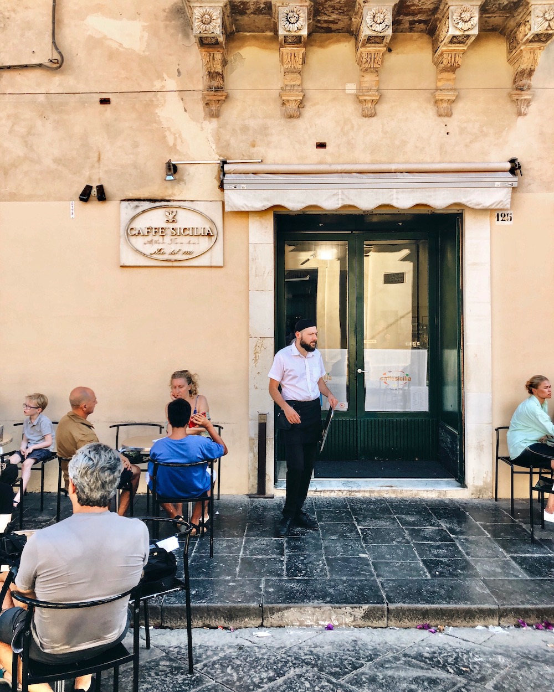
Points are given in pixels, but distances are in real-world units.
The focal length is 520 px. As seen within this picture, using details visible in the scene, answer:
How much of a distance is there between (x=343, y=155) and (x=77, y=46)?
3.30m

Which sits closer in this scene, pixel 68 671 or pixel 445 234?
pixel 68 671

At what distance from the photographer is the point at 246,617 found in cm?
358

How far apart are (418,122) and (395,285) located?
2.11m

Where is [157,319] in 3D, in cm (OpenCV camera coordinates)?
(-138, -30, 605)

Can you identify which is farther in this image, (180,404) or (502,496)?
(502,496)

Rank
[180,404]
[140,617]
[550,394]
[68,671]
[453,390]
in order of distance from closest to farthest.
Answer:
[68,671] < [140,617] < [180,404] < [550,394] < [453,390]

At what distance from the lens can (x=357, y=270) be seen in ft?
23.0

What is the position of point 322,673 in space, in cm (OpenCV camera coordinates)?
(26, 189, 303)

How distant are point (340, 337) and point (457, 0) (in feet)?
13.0

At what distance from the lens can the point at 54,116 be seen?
6059 mm

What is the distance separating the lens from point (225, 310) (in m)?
6.03

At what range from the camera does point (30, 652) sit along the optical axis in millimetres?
2287

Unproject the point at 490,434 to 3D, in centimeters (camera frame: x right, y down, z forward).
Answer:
(242, 101, 596)

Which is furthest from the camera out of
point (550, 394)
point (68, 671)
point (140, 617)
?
point (550, 394)

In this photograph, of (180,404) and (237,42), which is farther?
(237,42)

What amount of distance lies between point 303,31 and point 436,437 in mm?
5127

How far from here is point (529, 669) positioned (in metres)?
3.07

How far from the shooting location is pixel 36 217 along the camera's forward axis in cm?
606

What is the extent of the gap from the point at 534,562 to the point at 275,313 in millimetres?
3687

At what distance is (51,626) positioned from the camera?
2.23 metres

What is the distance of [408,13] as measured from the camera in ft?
18.5

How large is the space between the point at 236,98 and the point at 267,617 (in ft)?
17.3
